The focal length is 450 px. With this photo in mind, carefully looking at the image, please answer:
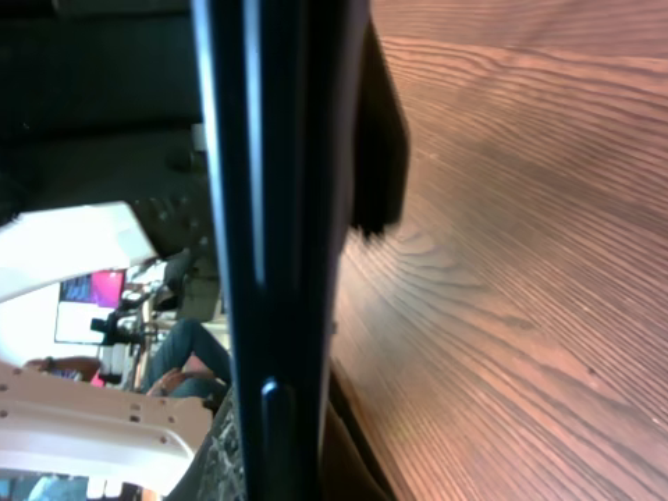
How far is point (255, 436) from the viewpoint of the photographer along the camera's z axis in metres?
0.06

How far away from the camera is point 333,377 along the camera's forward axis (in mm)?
531

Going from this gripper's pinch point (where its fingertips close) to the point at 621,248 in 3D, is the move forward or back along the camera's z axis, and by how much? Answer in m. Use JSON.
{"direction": "forward", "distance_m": 0.168}

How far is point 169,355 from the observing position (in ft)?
6.97

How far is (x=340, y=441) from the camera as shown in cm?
6.9

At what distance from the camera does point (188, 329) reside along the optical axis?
217.4 centimetres

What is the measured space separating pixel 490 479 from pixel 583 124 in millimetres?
240

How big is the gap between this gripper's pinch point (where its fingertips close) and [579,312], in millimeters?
238

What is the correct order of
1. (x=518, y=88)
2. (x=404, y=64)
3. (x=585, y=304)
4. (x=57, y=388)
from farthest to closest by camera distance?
(x=404, y=64)
(x=518, y=88)
(x=57, y=388)
(x=585, y=304)

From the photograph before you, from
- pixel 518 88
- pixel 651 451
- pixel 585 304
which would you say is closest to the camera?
pixel 651 451

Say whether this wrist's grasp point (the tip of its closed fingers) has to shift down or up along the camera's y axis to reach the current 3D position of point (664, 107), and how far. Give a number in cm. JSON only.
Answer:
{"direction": "up", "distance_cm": 11.0}

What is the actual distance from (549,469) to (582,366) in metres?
0.07

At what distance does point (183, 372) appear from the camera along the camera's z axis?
2110 millimetres

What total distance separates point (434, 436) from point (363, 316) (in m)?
0.15

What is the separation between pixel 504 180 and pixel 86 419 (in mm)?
345

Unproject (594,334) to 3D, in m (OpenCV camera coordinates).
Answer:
(0.146, 0.048, 0.268)

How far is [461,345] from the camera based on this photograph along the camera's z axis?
359 mm

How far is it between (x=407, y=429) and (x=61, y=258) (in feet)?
1.02

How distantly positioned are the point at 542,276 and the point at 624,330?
0.06 metres

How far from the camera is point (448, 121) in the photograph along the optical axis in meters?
0.41

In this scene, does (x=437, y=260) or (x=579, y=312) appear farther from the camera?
(x=437, y=260)

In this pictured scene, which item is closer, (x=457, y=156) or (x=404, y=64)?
(x=457, y=156)

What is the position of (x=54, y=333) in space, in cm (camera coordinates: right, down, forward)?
(-159.1, 47.4, 242.7)

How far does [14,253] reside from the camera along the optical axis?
0.21 m

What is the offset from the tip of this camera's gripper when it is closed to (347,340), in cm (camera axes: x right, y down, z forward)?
(2.3, 6.8, 42.3)

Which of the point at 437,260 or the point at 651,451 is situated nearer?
the point at 651,451

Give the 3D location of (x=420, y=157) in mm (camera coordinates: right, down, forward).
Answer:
(82, -89, 443)
